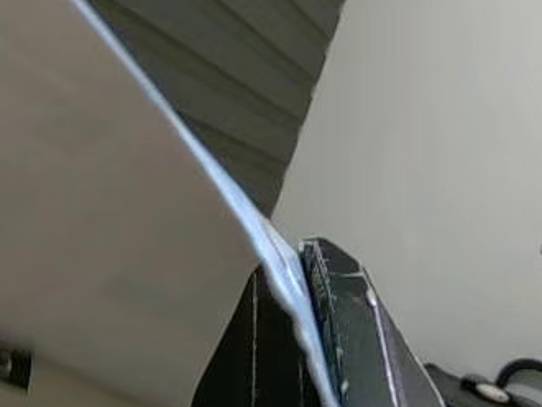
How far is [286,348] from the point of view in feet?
0.256

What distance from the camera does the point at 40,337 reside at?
0.140 metres

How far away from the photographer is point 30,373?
141mm

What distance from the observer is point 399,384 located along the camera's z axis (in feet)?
0.246

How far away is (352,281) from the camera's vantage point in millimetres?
85

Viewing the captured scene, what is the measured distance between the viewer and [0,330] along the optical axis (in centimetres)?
14.2

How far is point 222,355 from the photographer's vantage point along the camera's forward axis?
78 millimetres

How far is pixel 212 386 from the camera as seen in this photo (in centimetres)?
7.6

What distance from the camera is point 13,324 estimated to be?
14.1 cm
